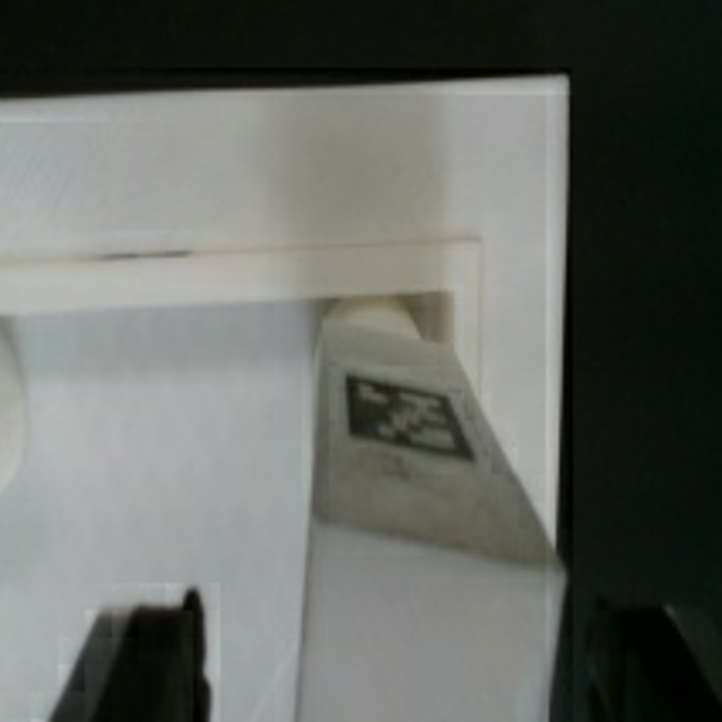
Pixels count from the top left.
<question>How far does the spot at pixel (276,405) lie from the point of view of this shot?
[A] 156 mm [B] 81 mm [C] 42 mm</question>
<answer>[A] 156 mm</answer>
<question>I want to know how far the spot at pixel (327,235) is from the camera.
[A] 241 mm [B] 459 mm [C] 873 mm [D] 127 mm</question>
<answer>[D] 127 mm</answer>
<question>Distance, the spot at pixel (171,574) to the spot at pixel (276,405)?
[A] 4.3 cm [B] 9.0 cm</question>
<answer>[A] 4.3 cm</answer>
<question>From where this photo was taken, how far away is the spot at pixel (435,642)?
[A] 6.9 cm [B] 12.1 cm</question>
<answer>[A] 6.9 cm</answer>
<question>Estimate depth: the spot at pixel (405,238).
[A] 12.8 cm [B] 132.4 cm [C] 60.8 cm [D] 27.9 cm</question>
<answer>[A] 12.8 cm</answer>
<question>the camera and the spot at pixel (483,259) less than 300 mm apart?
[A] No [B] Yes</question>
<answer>[B] Yes</answer>
